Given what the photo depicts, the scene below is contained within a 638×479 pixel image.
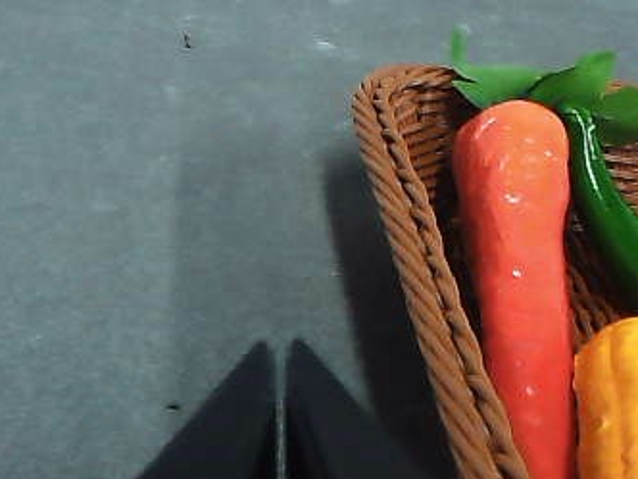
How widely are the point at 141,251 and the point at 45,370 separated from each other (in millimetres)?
66

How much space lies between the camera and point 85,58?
1.433 ft

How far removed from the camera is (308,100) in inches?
17.27

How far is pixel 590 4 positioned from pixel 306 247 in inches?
14.76

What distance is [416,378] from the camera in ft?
0.979

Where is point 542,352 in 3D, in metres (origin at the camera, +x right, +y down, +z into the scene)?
(0.064, 0.032, 0.259)

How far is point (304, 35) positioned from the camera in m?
0.500

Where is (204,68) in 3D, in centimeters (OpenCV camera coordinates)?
(-6.0, -9.0, 45.0)

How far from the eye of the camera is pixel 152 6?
49.9 cm

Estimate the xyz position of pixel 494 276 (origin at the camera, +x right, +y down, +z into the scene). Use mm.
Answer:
(55, 11, 276)

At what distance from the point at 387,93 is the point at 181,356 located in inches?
4.66

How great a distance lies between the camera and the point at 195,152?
0.385m

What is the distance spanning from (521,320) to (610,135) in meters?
0.113

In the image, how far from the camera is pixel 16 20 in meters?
0.458

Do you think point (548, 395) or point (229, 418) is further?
point (548, 395)

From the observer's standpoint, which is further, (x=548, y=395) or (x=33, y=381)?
(x=33, y=381)

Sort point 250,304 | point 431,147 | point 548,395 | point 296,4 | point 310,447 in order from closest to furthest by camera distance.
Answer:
point 310,447 < point 548,395 < point 250,304 < point 431,147 < point 296,4

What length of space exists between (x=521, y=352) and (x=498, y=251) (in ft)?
0.117

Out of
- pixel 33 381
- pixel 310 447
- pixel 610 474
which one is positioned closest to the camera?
pixel 310 447

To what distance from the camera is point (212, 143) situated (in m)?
0.394

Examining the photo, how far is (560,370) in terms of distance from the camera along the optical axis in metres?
0.256

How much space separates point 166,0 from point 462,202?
27.8cm

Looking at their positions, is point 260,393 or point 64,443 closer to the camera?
point 260,393
